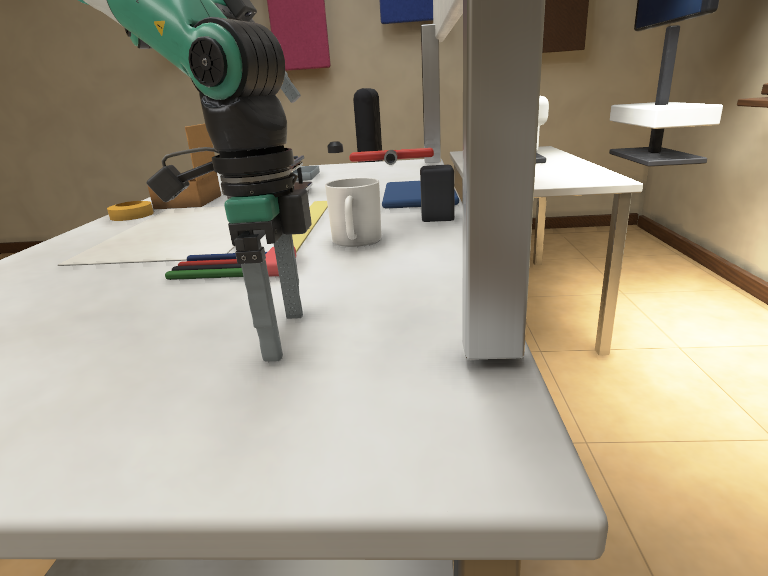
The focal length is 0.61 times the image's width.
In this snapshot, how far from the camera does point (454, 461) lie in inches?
12.30

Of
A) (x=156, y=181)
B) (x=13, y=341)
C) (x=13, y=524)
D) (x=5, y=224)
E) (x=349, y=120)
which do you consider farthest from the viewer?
(x=5, y=224)

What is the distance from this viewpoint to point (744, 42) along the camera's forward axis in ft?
8.58

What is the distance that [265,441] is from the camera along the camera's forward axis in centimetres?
34.2

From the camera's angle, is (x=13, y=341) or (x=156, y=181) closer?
(x=156, y=181)

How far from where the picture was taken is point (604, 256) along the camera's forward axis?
321.8 cm

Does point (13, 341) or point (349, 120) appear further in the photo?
point (349, 120)

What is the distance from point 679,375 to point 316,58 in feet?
9.79

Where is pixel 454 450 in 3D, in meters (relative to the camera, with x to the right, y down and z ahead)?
(0.048, 0.110, 0.322)

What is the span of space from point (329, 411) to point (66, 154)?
453.2 centimetres

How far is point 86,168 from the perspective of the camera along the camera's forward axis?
394.7 cm

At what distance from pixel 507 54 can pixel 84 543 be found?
1.337ft

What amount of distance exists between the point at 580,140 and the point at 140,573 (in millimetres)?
3817

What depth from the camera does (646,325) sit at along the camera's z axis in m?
2.30

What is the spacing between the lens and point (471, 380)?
39.7 cm

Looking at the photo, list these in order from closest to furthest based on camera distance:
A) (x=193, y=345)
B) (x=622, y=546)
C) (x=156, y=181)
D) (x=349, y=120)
(x=156, y=181), (x=193, y=345), (x=622, y=546), (x=349, y=120)

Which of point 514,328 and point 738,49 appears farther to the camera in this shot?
point 738,49

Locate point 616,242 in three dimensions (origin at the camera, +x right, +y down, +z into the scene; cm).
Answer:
(91.9, -18.0, 188.2)

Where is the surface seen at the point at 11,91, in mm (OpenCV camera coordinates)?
(-2926, -1543, 3740)

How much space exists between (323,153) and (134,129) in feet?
5.00

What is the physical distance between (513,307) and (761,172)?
2927 millimetres

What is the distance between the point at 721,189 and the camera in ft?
9.37

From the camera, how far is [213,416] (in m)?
0.37
